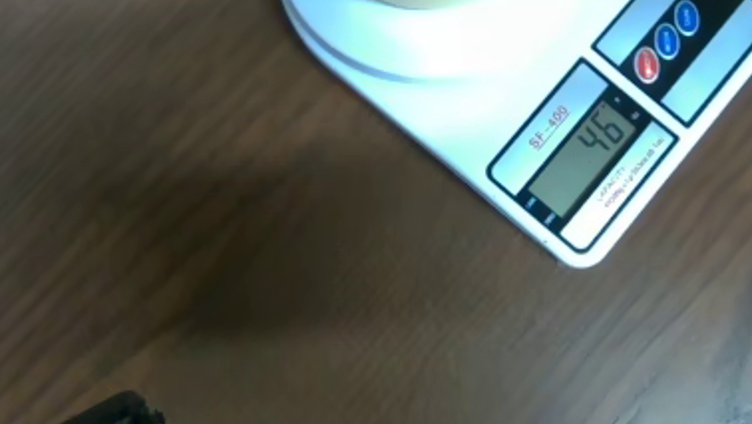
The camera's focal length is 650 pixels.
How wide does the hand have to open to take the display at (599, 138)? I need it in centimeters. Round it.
around 2 centimeters
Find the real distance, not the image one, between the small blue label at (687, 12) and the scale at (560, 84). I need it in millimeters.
around 67 millimeters
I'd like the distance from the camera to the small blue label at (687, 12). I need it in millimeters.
around 286 millimeters
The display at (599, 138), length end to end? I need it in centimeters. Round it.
around 5 centimeters
